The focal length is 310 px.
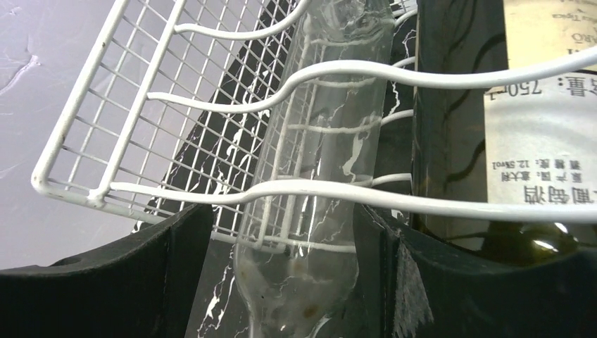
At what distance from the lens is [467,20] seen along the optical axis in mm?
118

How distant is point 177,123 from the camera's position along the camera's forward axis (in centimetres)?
35.7

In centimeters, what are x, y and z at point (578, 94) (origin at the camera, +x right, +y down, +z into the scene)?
(8.3, -2.3, 9.0)

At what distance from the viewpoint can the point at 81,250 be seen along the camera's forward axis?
0.341 metres

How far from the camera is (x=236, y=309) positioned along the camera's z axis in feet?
0.720

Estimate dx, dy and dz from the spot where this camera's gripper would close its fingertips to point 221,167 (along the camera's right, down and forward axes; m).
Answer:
(-0.065, -0.022, 0.139)

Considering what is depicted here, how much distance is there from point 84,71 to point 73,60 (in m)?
0.217

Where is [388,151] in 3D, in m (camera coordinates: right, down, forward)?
(0.057, -0.014, 0.196)

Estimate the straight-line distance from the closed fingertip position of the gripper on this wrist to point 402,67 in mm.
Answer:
138

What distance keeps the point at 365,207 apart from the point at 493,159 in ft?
0.178

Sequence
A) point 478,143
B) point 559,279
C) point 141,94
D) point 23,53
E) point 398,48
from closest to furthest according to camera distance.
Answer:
point 559,279 → point 478,143 → point 141,94 → point 398,48 → point 23,53

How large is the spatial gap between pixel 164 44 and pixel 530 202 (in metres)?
0.160

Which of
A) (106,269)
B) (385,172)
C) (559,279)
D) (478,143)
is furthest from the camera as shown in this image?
(385,172)

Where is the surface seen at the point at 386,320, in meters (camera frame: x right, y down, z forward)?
(0.030, 0.050, 0.102)

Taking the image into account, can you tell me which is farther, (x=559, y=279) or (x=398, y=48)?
(x=398, y=48)

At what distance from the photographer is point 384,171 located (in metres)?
0.191

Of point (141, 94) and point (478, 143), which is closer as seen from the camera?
point (478, 143)

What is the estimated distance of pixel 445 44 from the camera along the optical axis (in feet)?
0.407

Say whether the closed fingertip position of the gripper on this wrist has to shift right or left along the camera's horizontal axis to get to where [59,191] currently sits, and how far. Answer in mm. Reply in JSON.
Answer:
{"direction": "left", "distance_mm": 78}

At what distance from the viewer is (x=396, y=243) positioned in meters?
0.093

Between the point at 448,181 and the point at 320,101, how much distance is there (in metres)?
0.096

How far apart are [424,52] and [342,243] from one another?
0.101 m

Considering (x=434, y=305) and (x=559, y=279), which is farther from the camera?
(x=434, y=305)

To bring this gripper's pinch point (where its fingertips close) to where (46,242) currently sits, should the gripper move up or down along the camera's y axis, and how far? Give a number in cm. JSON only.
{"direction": "down", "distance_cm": 5.6}

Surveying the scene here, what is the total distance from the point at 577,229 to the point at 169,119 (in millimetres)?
362

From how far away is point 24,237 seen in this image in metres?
0.302

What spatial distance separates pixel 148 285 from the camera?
0.085m
